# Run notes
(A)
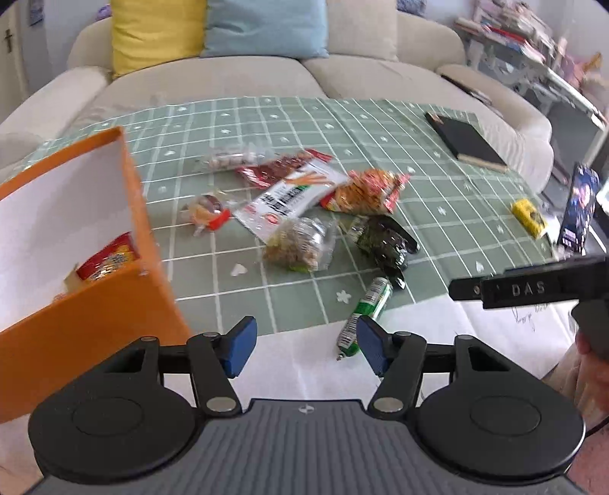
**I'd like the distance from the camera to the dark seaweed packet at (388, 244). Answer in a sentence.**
The depth is 10.9 in.

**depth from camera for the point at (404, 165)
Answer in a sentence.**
I'd estimate 17.0 in.

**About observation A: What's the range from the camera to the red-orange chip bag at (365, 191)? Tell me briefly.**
About 12.0 in.

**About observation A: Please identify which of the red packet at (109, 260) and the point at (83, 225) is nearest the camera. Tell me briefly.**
Looks like the red packet at (109, 260).

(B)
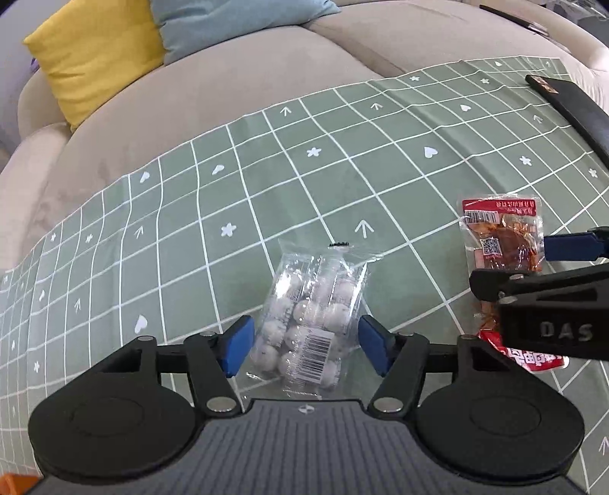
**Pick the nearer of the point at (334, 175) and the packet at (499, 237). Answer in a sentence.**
That would be the packet at (499, 237).

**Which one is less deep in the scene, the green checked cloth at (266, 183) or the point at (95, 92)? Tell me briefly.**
Going with the green checked cloth at (266, 183).

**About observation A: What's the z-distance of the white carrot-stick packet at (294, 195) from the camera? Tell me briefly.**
13.0 in, roughly.

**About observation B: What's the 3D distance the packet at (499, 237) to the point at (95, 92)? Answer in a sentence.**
It comes to 34.8 in.

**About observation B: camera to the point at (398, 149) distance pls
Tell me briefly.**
About 9.3 in from the camera.

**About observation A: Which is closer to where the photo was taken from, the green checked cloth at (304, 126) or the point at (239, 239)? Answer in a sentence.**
Pretty sure it's the point at (239, 239).

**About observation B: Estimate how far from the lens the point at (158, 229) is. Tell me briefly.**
Depth: 9.7 in.

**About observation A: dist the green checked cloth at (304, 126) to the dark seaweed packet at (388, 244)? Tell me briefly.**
Close to 12.4 in.

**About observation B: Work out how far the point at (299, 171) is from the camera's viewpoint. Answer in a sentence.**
It's about 9.6 in away.

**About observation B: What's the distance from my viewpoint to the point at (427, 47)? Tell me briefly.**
About 13.6 in.

